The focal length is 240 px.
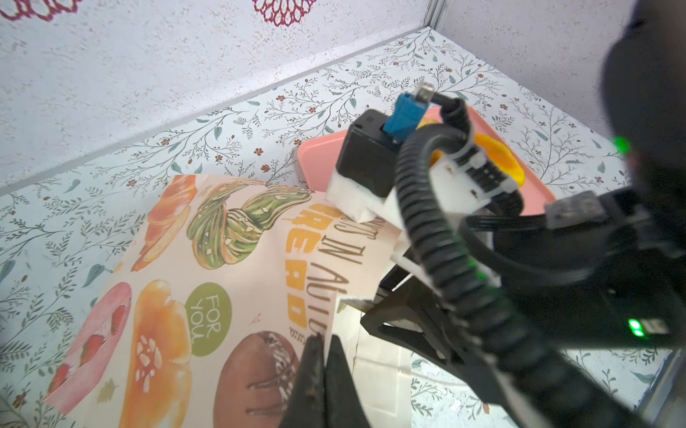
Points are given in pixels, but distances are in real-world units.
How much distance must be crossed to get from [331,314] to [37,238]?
0.488m

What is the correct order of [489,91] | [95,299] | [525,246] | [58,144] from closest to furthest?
[525,246] → [95,299] → [58,144] → [489,91]

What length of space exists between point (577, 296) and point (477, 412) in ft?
0.873

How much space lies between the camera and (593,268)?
87 mm

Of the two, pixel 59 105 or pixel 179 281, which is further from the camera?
pixel 59 105

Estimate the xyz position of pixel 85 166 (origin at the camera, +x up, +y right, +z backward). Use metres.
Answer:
(0.073, -0.409, -0.416)

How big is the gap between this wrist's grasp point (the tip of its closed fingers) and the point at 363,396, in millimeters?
173

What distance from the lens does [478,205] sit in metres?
0.113

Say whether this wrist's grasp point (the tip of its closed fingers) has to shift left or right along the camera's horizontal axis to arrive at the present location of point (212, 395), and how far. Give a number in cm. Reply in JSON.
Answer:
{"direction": "left", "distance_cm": 5.3}

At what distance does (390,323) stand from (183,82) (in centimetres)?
53.2

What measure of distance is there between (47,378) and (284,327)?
0.355 meters

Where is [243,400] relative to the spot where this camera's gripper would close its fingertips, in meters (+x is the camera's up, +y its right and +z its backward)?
(-0.030, -0.035, -0.017)

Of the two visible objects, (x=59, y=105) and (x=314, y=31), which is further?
(x=314, y=31)

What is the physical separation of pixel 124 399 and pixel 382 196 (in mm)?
182

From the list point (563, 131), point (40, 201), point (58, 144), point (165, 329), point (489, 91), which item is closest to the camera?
point (165, 329)

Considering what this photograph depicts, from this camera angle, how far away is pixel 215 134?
45.8 cm

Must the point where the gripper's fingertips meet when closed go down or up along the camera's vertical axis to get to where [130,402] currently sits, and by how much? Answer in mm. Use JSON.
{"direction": "down", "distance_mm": 51}

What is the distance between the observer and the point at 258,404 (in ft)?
0.351

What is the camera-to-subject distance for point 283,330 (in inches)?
4.56

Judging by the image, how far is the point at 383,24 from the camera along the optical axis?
646 mm

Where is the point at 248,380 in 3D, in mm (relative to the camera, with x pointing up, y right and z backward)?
(-75, -35, -114)

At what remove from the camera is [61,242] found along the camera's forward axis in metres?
0.349

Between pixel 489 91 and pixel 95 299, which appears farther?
pixel 489 91

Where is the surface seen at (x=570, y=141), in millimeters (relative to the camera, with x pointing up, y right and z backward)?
(131, 495, -480)

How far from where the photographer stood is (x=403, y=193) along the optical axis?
0.068 metres

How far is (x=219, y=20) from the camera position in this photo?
43.3 centimetres

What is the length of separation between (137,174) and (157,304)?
0.344 m
